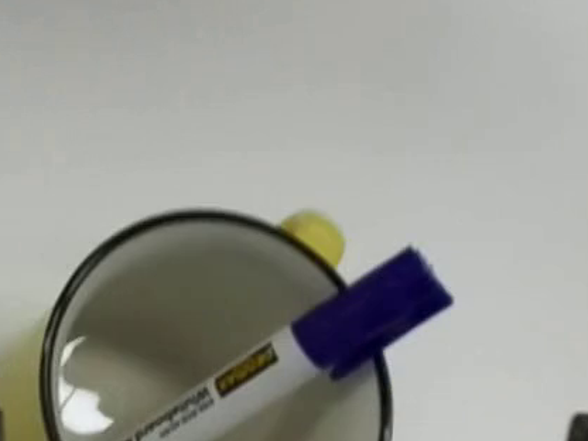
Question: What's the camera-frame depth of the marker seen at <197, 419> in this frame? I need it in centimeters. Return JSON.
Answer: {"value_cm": 27.8}

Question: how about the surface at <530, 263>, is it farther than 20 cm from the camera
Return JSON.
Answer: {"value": true}

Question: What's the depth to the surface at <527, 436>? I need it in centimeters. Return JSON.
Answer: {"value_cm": 40.8}

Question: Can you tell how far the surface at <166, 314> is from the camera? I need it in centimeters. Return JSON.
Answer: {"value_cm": 30.4}

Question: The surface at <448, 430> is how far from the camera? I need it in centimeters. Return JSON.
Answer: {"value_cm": 39.1}

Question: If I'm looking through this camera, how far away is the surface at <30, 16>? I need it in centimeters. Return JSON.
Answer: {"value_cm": 35.8}

